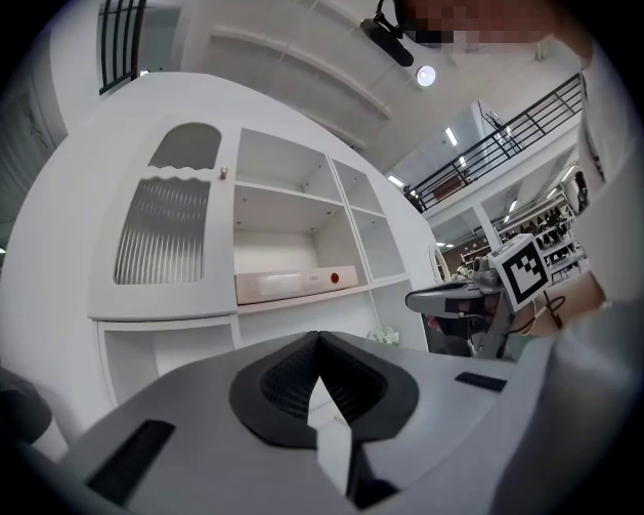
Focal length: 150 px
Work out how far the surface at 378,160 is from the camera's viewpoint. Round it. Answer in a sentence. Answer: The camera is separated from the surface at 378,160 by 442 centimeters.
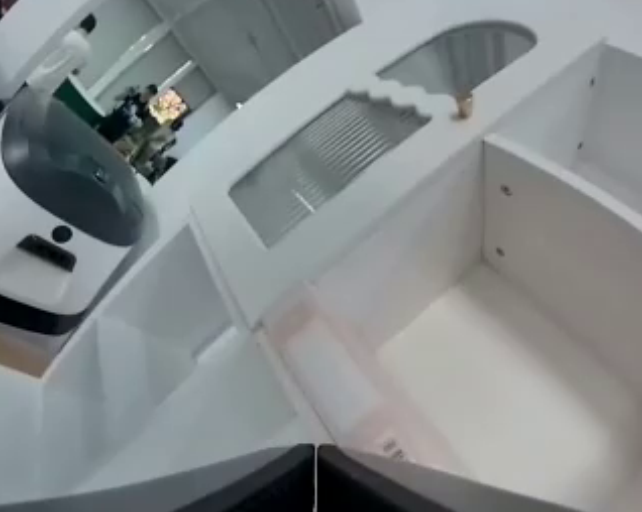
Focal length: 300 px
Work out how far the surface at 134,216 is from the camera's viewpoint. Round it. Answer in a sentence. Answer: The camera is separated from the surface at 134,216 by 81 centimeters.
